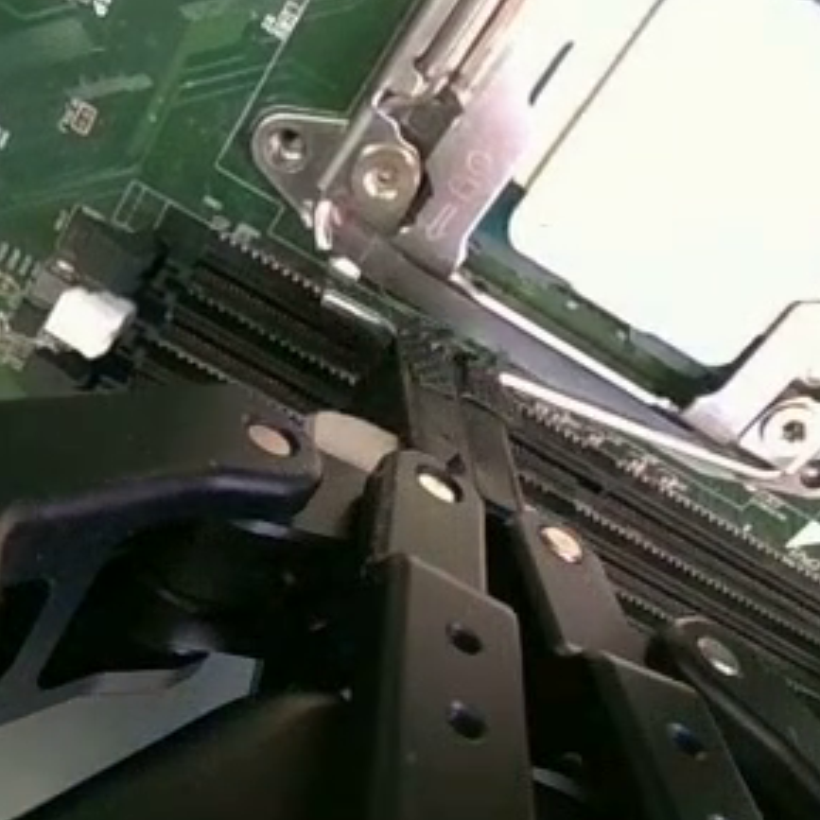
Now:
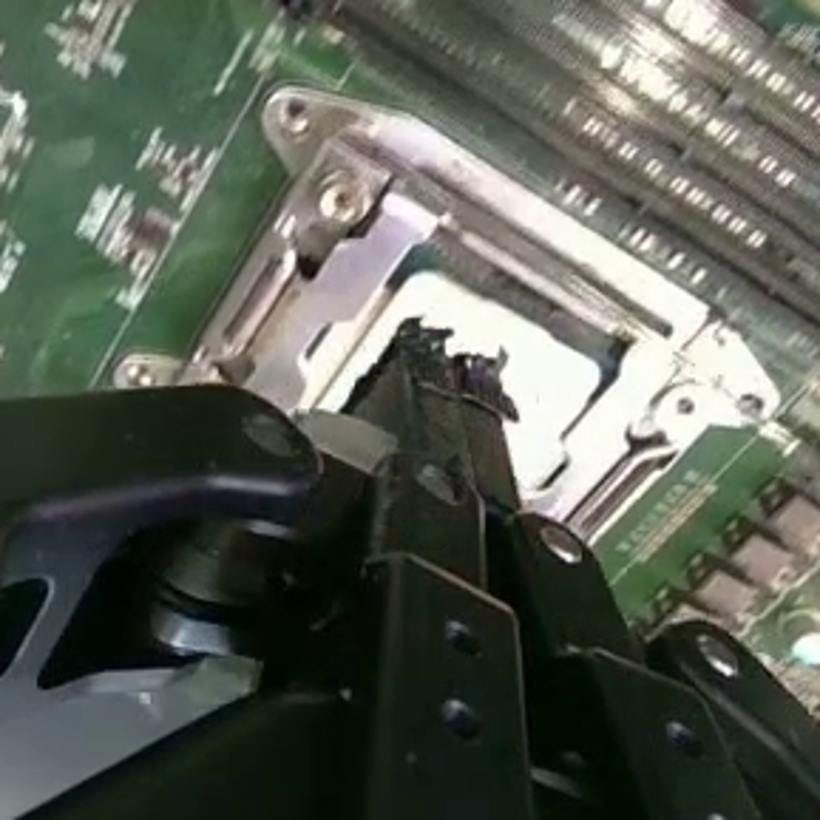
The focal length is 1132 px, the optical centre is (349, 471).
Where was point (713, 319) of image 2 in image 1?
out of view
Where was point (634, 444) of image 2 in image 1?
out of view
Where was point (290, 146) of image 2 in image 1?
out of view
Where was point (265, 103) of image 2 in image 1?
out of view
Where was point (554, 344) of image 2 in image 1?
out of view
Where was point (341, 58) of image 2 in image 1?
out of view
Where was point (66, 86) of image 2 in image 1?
out of view
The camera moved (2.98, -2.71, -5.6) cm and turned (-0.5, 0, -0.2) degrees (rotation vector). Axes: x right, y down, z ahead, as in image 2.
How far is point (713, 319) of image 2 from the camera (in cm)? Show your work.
Match in image 1: out of view, so can't triangulate
Depth by eye ≈ 19.0 cm
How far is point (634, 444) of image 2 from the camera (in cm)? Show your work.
Match in image 1: out of view, so can't triangulate
Depth by eye ≈ 20.1 cm
